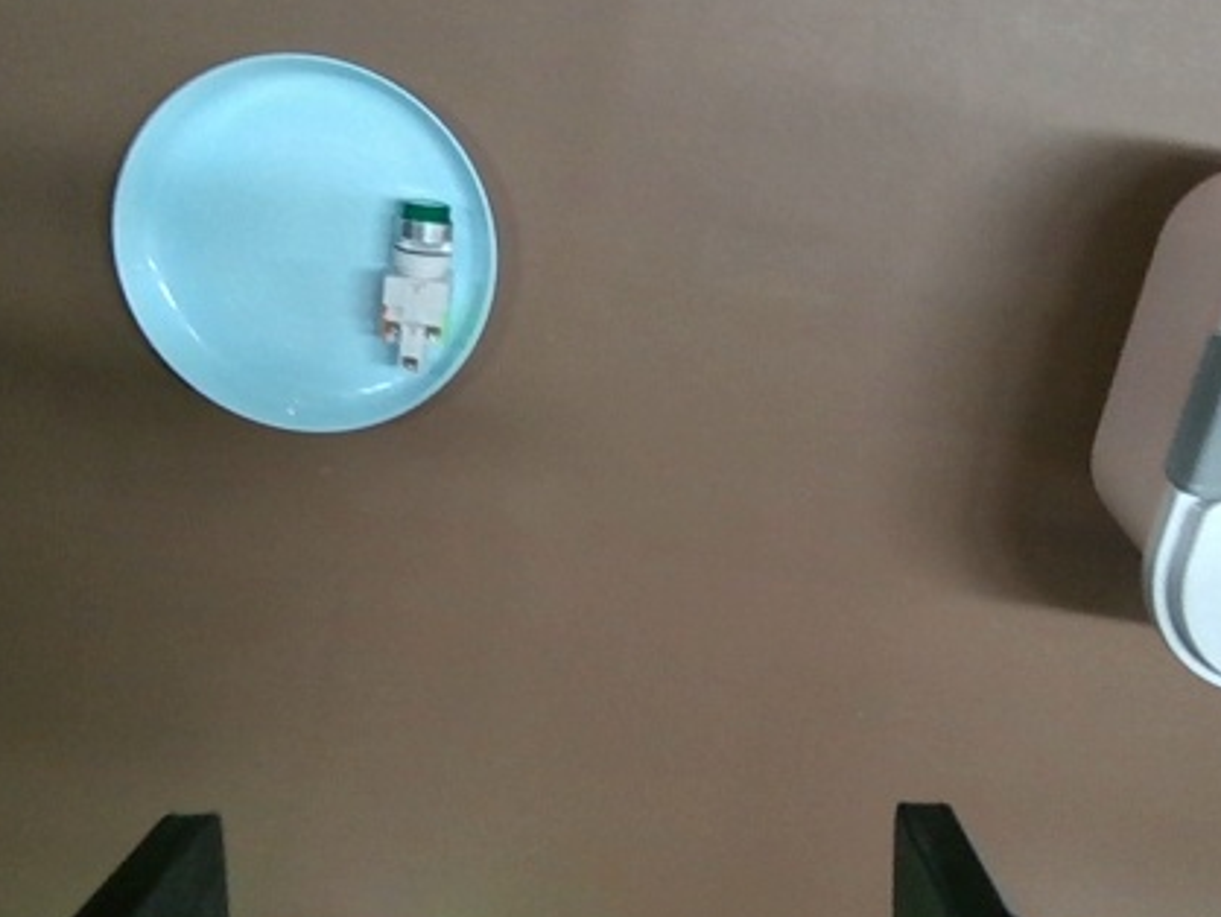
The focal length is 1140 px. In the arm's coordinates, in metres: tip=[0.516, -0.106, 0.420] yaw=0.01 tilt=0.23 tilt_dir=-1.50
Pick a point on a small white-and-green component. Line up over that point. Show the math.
Small white-and-green component: pixel (419, 273)
Spot straight below the gripper: (603, 264)
Error right in the picture ~ -0.087 m
Error up in the picture ~ 0.004 m
Picture right, in the arm's axes = (cos(yaw), sin(yaw)) = (cos(0.01), sin(0.01)) = (1.000, 0.010)
Picture up, in the arm's axes = (-sin(yaw), cos(yaw)) = (-0.010, 1.000)
Move = error right * picture right + error up * picture up = -0.087 * (1.000, 0.010) + 0.004 * (-0.010, 1.000) = (-0.087, 0.003) m
Goal = tip + move = (0.516, -0.106) + (-0.087, 0.003) = (0.429, -0.103) m
Length of the move = sqrt((-0.087)**2 + 0.003**2) = 0.087 m
Already lined up (within 0.02 m)? 0.087 >= 0.02, so no
